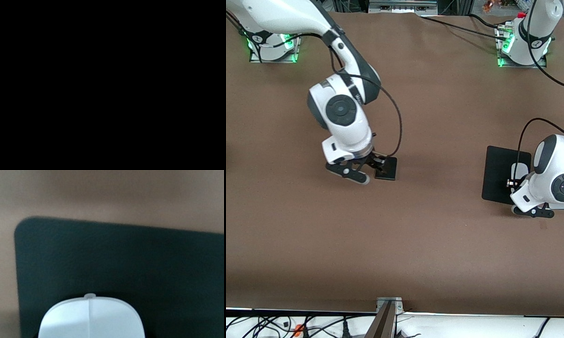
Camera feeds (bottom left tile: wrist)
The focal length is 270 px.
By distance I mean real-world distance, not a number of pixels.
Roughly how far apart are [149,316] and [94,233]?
56 millimetres

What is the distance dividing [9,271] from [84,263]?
4.0cm

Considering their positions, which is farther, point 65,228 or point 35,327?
point 35,327

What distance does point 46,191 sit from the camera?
0.119 m

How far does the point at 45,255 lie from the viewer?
13.2 centimetres

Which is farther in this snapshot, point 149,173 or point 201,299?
point 201,299

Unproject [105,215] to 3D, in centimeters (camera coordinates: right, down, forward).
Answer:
(-0.3, -1.8, 12.3)

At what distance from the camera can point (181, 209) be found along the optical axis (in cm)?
12.2

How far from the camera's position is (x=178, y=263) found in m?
0.132

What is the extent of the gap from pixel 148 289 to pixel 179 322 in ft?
0.090

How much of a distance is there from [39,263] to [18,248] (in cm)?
1.3

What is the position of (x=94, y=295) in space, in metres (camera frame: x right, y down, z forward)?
(-0.009, 0.021, 0.137)

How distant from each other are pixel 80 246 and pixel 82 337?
0.148ft

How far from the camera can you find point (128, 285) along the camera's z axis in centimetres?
13.8

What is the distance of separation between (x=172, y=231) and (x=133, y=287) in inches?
1.41

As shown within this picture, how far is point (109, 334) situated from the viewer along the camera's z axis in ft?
0.431

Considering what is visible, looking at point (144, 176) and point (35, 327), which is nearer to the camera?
point (144, 176)

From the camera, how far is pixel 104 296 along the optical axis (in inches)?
5.55

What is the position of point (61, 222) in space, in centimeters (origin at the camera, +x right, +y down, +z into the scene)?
(-2.4, -1.5, 12.5)

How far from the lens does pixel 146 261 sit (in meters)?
0.132

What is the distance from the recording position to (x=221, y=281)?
0.136 metres
